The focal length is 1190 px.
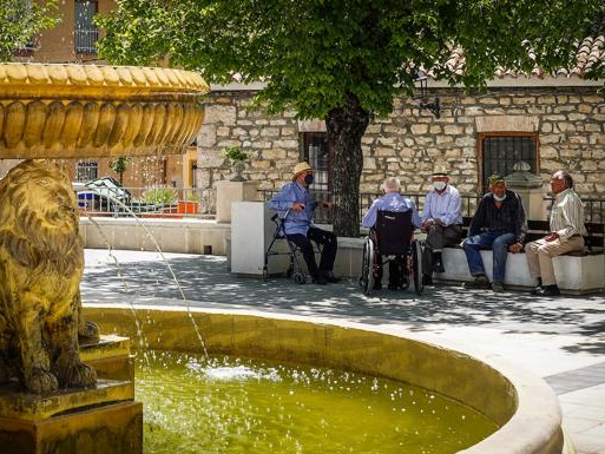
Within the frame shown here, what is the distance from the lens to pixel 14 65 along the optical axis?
4.62m

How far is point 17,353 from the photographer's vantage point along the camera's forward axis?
5524mm

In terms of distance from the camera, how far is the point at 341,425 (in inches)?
271

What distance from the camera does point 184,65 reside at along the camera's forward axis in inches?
716

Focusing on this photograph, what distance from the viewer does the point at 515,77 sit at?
2240cm

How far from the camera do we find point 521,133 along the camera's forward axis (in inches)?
900

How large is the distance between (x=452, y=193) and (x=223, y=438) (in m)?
9.97

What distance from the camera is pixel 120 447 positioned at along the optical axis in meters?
5.60

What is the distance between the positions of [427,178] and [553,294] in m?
8.93

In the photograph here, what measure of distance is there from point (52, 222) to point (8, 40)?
1897 cm

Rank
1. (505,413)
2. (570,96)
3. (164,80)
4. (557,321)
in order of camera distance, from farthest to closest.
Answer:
(570,96) > (557,321) > (505,413) > (164,80)

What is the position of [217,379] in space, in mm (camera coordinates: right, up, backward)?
(-572, -1025, -8044)

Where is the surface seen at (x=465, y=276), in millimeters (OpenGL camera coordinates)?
(2167, -659, -15918)

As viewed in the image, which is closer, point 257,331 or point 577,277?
point 257,331

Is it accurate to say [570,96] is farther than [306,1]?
Yes

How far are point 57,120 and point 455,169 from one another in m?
19.0

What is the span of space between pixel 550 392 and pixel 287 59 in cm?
1161

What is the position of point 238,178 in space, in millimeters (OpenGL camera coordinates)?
(-1083, 822, -20307)

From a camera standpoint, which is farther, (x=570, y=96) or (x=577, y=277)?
(x=570, y=96)

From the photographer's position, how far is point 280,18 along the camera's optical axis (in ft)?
55.7

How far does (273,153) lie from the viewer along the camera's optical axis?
24.9 metres

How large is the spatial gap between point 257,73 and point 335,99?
1.44m

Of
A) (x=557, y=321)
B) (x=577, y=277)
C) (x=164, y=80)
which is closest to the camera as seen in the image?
(x=164, y=80)
